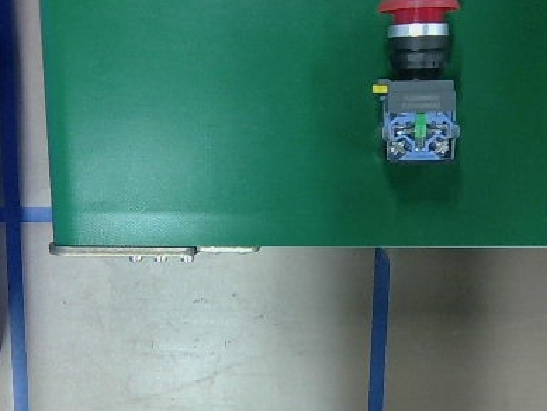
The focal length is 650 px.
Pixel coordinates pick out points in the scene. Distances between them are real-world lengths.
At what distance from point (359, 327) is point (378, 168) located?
127mm

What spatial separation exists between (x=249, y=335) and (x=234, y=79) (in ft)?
0.57

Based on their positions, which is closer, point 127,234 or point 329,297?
point 127,234

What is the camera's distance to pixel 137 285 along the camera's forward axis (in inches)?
17.04

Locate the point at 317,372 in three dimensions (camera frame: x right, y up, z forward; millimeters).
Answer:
(29, -112, 431)

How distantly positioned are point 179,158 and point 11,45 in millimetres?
150

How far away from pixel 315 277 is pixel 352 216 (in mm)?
86

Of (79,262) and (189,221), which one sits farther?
(79,262)

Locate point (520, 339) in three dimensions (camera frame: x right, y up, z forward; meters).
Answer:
(0.164, -0.089, 0.419)

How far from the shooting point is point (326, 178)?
350 millimetres

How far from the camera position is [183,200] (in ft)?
1.17

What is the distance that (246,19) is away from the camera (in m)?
0.34

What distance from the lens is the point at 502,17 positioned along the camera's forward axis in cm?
33.7

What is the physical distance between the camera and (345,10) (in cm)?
34.2

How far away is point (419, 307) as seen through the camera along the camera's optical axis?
1.384 ft

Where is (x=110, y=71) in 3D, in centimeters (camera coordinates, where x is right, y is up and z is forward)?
(-8.5, 7.0, 35.1)

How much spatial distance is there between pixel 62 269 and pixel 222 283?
0.11 metres

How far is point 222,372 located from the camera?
435mm

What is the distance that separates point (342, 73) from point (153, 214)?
4.93 inches

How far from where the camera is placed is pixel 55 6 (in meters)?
0.35

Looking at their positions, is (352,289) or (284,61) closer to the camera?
(284,61)
